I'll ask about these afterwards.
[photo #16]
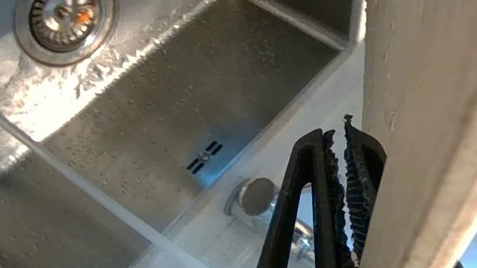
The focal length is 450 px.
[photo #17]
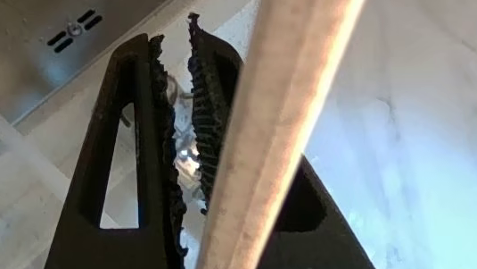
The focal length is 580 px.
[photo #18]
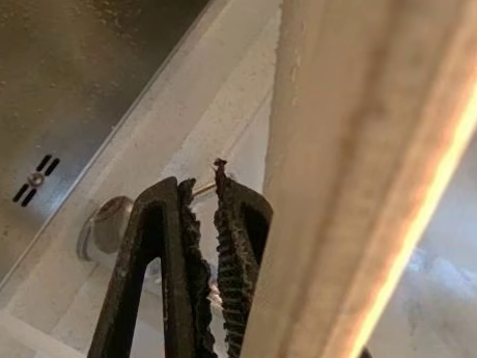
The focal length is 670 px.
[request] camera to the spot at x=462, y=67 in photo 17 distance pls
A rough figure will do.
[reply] That's 64cm.
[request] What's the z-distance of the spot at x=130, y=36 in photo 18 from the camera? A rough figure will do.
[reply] About 60cm from the camera.
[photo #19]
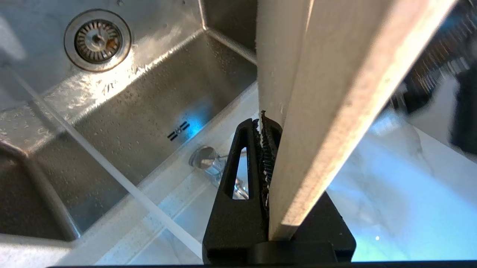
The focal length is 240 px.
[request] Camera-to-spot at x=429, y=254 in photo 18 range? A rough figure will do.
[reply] 59cm, roughly.
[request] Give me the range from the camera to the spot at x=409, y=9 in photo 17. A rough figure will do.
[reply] Roughly 66cm.
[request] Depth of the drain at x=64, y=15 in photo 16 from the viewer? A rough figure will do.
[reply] 52cm, roughly.
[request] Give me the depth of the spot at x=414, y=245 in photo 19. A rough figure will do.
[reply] Its depth is about 47cm.
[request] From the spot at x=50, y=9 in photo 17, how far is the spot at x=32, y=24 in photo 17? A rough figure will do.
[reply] 2cm
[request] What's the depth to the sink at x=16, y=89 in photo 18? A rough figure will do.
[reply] Roughly 57cm from the viewpoint.
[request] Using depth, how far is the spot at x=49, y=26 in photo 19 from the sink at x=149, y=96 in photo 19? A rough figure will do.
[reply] 20cm
